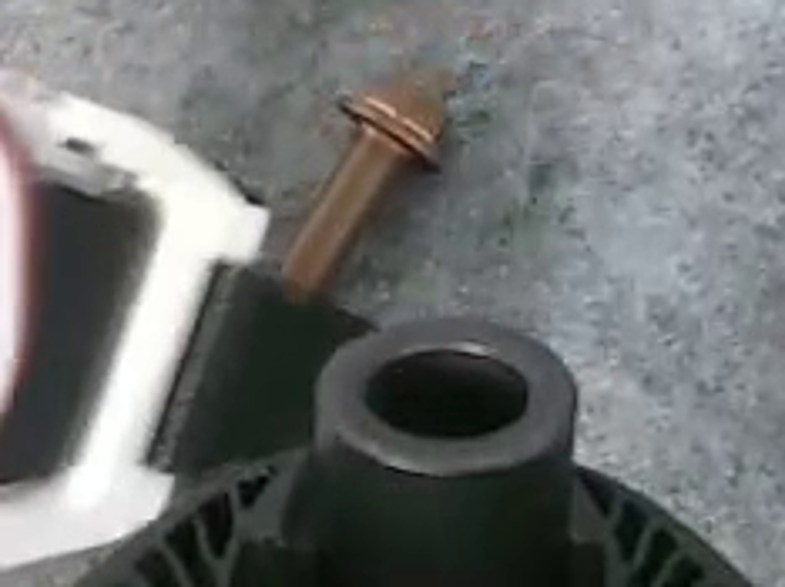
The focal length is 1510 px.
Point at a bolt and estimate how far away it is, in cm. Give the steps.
Pixel: (397, 119)
Edge pixels: (338, 272), (409, 77)
Apparent size = √((409 - 338)² + (272 - 77)²) = 208 px
Actual size ≈ 3.6 cm
Distance = focal length · actual size / apparent size = 1510 · 3.6 / 208 = 26.1 cm
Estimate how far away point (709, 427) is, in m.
0.228
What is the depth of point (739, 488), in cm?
22.3
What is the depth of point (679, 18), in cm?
25.4
